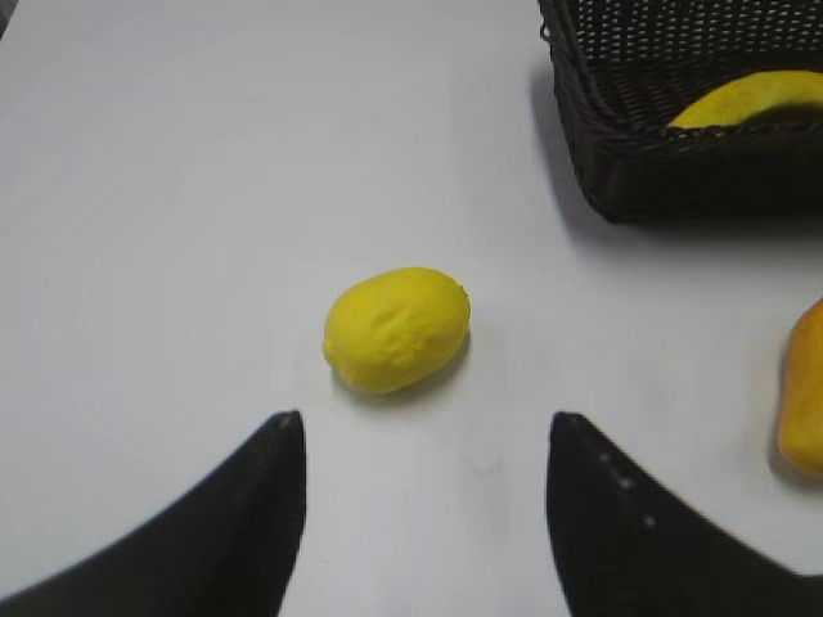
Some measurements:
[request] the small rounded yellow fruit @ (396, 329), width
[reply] Best guess: 8.4 centimetres.
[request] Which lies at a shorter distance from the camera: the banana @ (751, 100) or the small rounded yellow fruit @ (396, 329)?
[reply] The small rounded yellow fruit sits closer.
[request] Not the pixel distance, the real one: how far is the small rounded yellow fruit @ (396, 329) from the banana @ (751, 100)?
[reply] About 27.8 centimetres apart.
